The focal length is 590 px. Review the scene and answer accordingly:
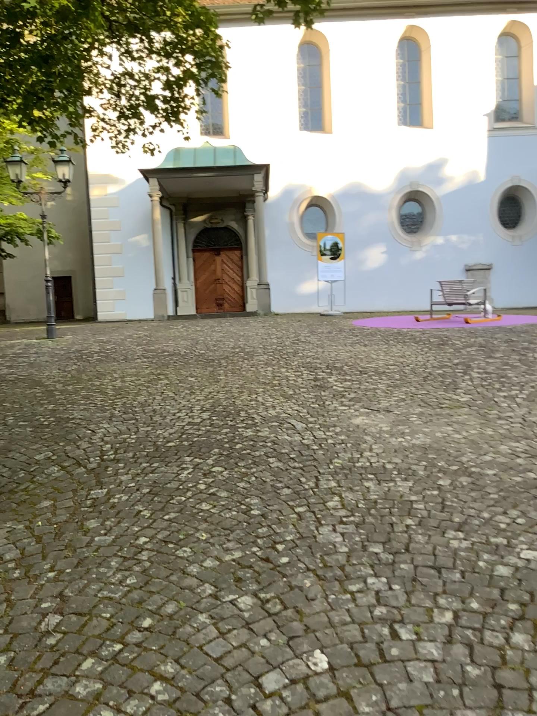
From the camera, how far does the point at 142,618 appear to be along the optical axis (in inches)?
84.5

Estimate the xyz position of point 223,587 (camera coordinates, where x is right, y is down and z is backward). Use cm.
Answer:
(-17, 93, -233)

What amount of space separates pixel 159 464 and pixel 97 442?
876mm

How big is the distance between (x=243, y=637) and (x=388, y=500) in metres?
1.36

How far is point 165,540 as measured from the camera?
2.81 meters

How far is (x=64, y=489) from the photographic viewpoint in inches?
144

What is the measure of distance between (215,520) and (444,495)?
1.22 meters

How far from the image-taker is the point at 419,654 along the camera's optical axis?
1.85m

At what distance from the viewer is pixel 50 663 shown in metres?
1.93

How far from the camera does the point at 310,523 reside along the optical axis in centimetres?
290

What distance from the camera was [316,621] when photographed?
206cm

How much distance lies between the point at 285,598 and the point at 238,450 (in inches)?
80.0

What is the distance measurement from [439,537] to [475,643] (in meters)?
0.78

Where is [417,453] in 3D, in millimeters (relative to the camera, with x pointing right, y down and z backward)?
(989, 681, -3928)

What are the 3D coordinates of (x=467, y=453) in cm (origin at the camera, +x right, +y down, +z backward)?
(130, 67, -385)

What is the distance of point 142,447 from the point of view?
4.42 metres

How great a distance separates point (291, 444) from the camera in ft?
14.1

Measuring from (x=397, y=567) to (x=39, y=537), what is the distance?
1768 mm
